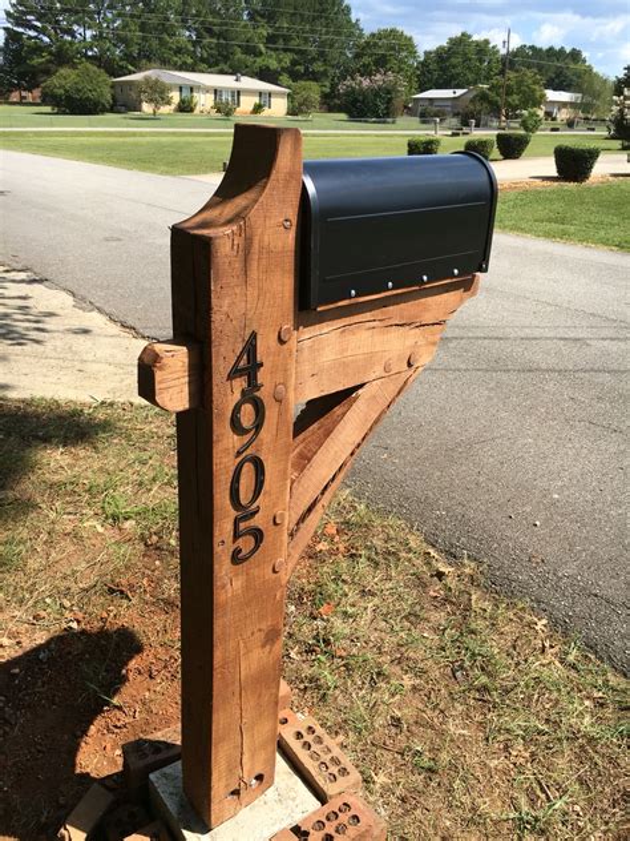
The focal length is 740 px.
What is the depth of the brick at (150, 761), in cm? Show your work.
Endpoints: (122, 756), (180, 756)
Physical span ≈ 15.7 cm
Span in pixels = 180 − 122 = 58 px
Depth = focal length × physical span / span in pixels = 740 × 15.7 / 58 = 200.3 cm
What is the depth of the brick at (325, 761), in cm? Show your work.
Endpoints: (285, 709), (351, 792)
Physical span ≈ 28.5 cm
Span in pixels = √((351 − 285)² + (792 − 709)²) = 106 px
Depth = focal length × physical span / span in pixels = 740 × 28.5 / 106 = 199.0 cm
